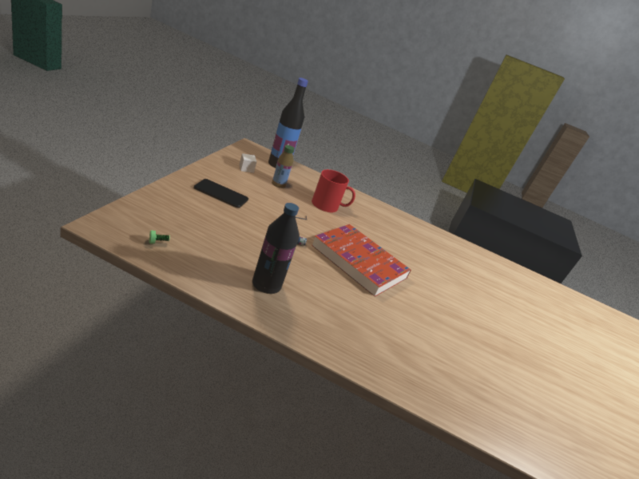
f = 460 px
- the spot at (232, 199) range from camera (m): 1.3
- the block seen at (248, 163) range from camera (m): 1.5
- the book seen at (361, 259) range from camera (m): 1.2
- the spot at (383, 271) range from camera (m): 1.2
